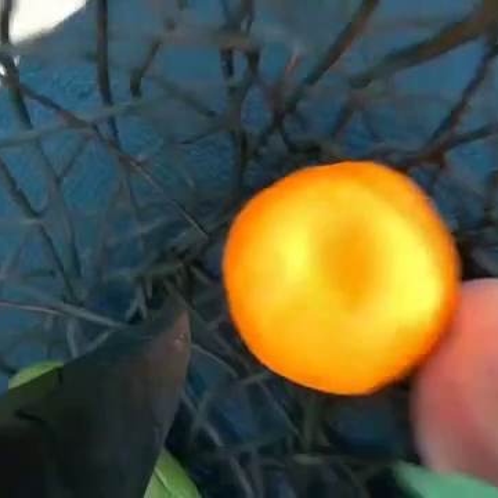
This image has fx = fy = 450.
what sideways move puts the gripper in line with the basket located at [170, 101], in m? 0.079 meters to the left
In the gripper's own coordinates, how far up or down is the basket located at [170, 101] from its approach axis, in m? 0.047 meters up
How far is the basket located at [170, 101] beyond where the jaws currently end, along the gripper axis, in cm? 12.3 centimeters
